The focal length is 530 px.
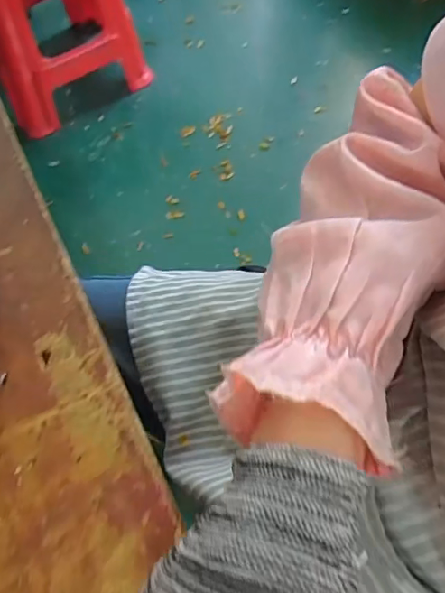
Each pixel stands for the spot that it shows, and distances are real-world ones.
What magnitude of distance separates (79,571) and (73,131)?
1372 mm

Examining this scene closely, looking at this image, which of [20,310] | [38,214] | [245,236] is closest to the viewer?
[20,310]

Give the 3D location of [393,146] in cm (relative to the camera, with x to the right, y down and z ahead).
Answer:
(8.4, -7.5, 26.4)

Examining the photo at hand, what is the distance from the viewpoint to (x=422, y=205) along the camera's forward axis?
248mm

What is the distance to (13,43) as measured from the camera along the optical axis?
1267 mm

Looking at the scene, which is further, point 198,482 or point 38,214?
point 198,482

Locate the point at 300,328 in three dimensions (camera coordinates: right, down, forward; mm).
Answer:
(33, 14, 230)

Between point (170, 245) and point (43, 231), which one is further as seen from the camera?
point (170, 245)

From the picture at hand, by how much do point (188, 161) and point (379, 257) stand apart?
1.20 meters

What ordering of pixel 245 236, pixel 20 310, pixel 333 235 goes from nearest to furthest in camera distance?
pixel 333 235 < pixel 20 310 < pixel 245 236

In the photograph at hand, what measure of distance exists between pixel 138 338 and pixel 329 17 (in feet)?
4.96

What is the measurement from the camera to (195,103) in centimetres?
154.1

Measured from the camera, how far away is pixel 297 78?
1523mm

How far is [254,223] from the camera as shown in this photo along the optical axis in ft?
4.14

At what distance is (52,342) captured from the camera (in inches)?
12.03

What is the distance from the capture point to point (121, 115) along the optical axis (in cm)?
147.0

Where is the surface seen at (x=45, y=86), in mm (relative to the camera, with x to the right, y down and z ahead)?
(-478, -569, 1371)

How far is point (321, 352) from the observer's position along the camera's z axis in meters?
0.21

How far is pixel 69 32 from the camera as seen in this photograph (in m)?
1.73

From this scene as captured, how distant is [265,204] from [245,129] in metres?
0.26

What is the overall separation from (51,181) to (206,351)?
1.10 meters

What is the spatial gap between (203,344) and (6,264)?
0.19 meters

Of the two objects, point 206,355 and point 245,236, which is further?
point 245,236
